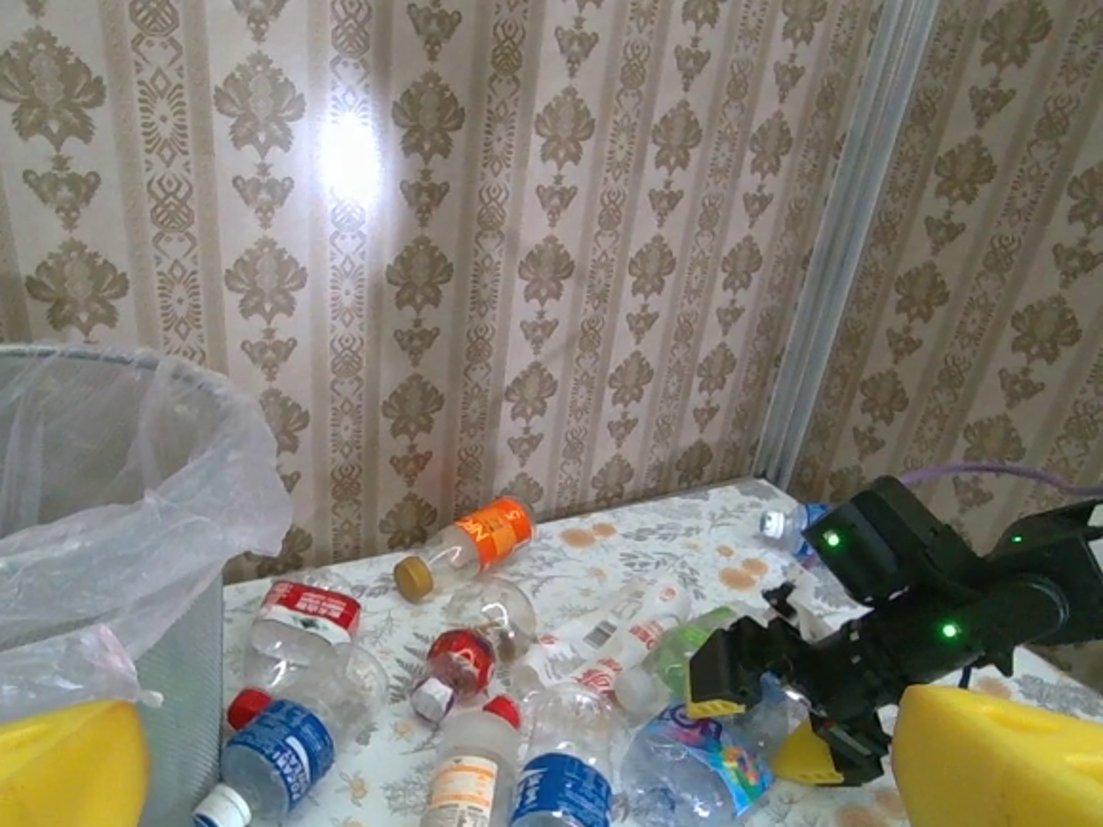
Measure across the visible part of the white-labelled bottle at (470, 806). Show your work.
Real span ≈ 5.4 cm
Edges: (427, 800), (510, 813)
Span in the image = √((510 - 427)² + (813 - 800)²) = 84 px
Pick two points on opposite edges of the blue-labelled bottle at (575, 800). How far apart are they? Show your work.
Real span ≈ 6.0 cm
Edges: (517, 792), (609, 806)
Span in the image = √((609 - 517)² + (806 - 792)²) = 93 px
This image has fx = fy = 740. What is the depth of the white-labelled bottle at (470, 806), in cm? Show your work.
Depth = focal length × real span / span in the image = 740 × 5.4 / 84 = 47.6 cm
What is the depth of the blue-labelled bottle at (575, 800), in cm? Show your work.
Depth = focal length × real span / span in the image = 740 × 6.0 / 93 = 47.7 cm
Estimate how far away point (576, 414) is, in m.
0.872
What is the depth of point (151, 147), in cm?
54.2
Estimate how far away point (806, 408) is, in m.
1.026
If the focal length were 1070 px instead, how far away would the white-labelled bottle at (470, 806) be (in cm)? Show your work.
Depth = focal length × real span / span in the image = 1070 × 5.4 / 84 = 68.8 cm
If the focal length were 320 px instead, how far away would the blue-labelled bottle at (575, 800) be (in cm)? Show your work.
Depth = focal length × real span / span in the image = 320 × 6.0 / 93 = 20.6 cm
